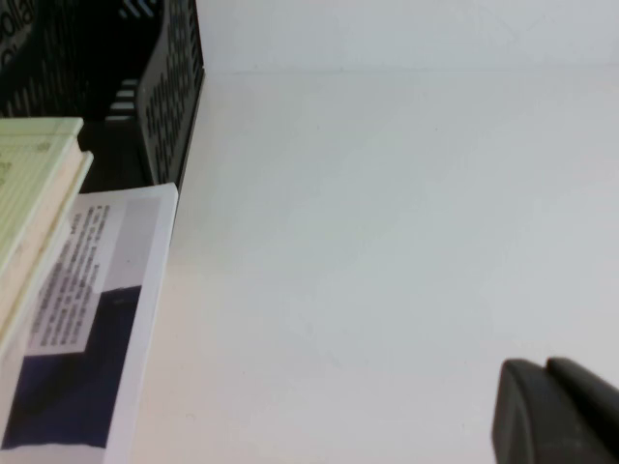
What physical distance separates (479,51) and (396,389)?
39.4 centimetres

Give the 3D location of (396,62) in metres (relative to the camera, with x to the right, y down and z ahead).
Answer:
(0.086, -0.178, 0.573)

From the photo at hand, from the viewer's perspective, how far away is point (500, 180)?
436mm

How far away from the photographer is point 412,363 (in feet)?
1.019

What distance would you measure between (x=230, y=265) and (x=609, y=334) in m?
0.222

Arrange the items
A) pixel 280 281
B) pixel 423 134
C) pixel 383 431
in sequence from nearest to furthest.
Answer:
pixel 383 431 < pixel 280 281 < pixel 423 134

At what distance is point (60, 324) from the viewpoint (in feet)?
0.892

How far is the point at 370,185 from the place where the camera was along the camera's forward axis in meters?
0.432

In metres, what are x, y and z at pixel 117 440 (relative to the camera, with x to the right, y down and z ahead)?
(-0.073, 0.075, 0.227)

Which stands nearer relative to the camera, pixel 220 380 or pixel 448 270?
pixel 220 380

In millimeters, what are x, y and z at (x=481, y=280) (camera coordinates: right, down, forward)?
(105, 22, 357)

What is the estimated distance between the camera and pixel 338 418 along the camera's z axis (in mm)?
286

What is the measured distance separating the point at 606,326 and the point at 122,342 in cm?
25.8

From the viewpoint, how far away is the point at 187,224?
399mm

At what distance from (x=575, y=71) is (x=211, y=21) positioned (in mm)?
350

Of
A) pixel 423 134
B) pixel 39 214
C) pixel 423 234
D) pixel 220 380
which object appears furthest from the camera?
pixel 423 134

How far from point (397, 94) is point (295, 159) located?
140 mm

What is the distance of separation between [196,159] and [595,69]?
0.397 meters

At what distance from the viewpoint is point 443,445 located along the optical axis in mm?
276

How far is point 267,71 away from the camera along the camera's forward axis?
57.3cm

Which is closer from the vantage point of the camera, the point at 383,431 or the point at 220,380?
the point at 383,431

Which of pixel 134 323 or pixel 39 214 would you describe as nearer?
pixel 39 214

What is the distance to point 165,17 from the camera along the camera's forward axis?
393mm
